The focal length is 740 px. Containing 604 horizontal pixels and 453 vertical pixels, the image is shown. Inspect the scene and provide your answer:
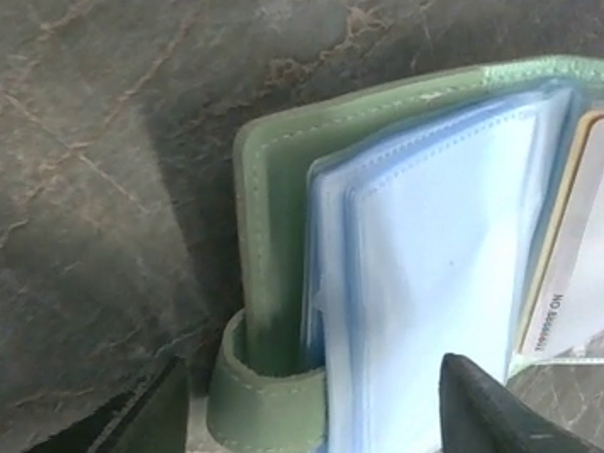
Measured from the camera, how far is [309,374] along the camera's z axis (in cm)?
15.1

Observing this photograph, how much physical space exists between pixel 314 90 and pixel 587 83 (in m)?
0.060

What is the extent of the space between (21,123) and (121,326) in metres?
0.042

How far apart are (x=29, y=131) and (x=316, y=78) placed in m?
0.063

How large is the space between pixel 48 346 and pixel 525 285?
11.7cm

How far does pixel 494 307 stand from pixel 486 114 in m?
0.054

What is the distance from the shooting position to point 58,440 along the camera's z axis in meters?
0.098

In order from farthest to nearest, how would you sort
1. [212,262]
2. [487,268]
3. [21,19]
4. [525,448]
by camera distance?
[487,268] → [212,262] → [21,19] → [525,448]

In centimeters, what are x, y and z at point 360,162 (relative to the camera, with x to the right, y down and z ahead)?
(1.1, -1.2, 14.1)

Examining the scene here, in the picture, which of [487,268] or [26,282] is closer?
[26,282]

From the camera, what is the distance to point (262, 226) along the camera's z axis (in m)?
0.143

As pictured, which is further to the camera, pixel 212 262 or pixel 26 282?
pixel 212 262

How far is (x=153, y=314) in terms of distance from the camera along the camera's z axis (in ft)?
0.482

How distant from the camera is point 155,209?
0.472ft

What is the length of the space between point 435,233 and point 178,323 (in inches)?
2.28

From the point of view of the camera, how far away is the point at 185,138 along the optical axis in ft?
0.477

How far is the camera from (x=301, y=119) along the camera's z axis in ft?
0.463

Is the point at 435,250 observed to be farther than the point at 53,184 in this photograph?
Yes

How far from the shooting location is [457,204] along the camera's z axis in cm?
16.0

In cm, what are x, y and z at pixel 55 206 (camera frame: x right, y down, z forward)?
(-4.4, -0.3, 13.2)

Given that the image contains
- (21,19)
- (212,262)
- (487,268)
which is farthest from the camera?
(487,268)

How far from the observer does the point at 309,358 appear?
0.154m

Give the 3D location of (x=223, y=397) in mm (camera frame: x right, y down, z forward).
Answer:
(-16, 35, 148)
